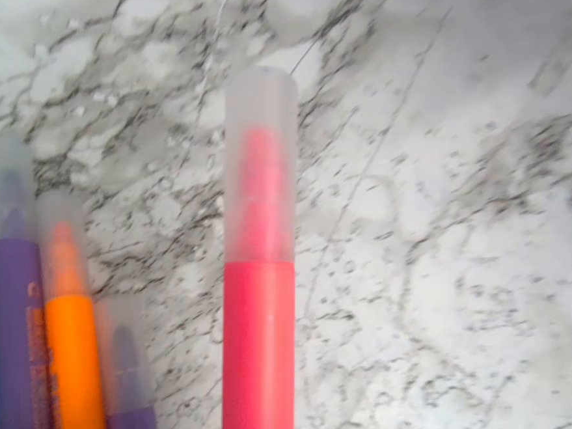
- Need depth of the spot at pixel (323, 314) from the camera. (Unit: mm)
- 172 millimeters
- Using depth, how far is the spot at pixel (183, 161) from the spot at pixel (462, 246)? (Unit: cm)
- 12.8 centimeters
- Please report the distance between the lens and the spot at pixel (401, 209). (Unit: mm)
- 200 millimeters
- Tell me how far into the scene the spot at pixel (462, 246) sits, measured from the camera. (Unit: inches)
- 8.0 inches
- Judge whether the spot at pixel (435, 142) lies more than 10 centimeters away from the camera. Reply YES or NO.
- YES
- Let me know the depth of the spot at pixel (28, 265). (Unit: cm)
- 13.8 centimeters
